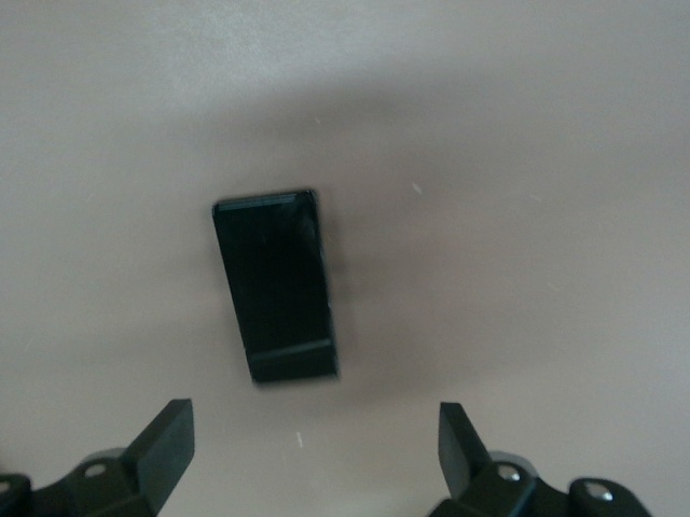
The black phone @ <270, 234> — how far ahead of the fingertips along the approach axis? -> 13.2 centimetres.
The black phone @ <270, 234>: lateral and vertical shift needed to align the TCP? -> 4.1 centimetres to the left, then 6.3 centimetres up.
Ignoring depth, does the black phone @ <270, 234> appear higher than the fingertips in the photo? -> Yes.
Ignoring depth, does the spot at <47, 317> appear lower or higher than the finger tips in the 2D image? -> Higher.
